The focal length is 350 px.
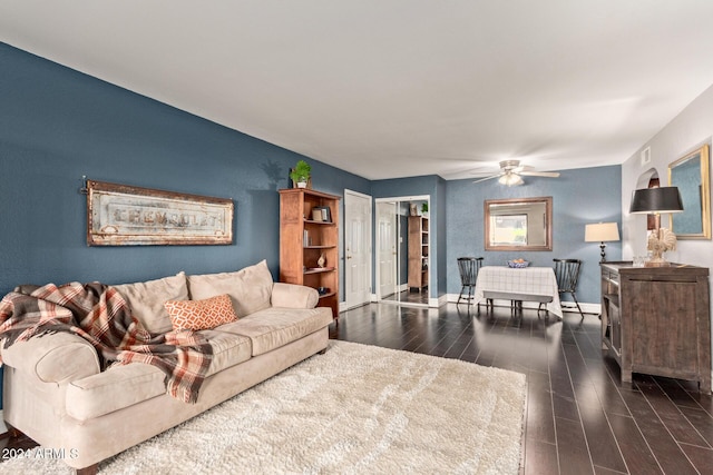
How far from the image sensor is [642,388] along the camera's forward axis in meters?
2.76

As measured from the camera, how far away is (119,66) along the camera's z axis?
2.54m

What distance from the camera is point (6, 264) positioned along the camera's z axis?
2256mm

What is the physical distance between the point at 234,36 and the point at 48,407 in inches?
93.3

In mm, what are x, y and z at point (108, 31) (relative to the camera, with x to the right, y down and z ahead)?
(-1507, -1253, 2121)

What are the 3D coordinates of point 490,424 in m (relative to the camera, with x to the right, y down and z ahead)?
(0.85, 1.18, 2.20)

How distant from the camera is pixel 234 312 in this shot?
3273mm

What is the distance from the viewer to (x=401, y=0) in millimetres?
1821

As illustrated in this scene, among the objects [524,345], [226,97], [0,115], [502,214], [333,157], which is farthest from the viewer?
[502,214]

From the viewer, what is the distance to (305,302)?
144 inches

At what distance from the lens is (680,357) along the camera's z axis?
2.76m

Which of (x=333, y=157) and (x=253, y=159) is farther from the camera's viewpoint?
(x=333, y=157)

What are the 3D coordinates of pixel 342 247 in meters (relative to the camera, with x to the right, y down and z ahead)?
(-0.24, 0.17, 5.94)

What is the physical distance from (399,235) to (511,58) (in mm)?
4828

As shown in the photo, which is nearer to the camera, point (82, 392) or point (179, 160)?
point (82, 392)

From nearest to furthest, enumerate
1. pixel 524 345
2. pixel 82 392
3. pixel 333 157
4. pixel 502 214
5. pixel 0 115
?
pixel 82 392 < pixel 0 115 < pixel 524 345 < pixel 333 157 < pixel 502 214

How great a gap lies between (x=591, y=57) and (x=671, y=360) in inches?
95.7

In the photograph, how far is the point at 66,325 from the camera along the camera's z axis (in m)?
2.06

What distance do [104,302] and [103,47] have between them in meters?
1.71

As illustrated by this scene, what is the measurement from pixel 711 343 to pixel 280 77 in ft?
12.9

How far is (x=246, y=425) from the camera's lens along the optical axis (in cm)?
219

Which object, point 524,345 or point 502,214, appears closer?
point 524,345

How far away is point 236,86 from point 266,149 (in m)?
1.57
